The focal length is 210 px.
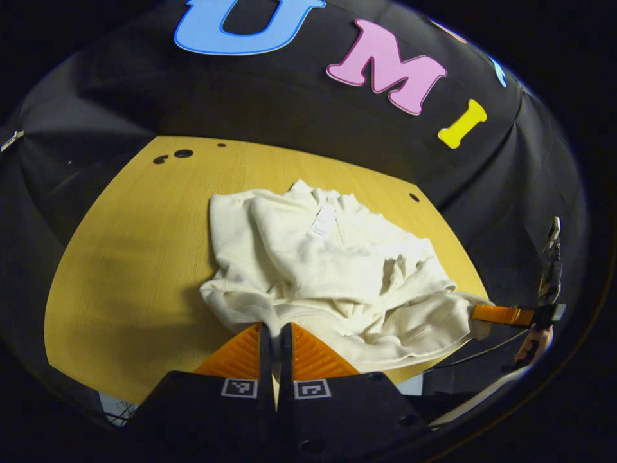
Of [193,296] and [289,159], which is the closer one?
[193,296]

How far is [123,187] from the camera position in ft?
0.978

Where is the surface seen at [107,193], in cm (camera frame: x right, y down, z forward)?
(-42.2, -10.0, 27.1)

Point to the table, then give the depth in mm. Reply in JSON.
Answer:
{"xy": [125, 258], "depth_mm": 215}

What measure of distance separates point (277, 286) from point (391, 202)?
0.519 m

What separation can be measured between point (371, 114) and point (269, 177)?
380 millimetres

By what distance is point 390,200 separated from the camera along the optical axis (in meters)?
0.636

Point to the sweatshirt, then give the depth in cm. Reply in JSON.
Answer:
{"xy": [330, 271], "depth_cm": 27.8}

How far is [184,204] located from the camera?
1.078ft

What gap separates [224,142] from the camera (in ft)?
1.757

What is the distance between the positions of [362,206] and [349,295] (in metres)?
0.311

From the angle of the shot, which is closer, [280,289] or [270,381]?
[270,381]

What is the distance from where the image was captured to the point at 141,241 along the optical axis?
245 mm

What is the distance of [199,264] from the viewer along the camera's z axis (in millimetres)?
263

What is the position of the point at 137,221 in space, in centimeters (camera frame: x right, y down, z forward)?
(-29.1, -2.2, 26.4)

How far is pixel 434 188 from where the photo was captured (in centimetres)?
83.8

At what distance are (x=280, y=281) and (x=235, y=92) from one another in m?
0.510

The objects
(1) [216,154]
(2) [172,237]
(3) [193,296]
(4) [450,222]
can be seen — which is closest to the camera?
(3) [193,296]

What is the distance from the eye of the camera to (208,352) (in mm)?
184
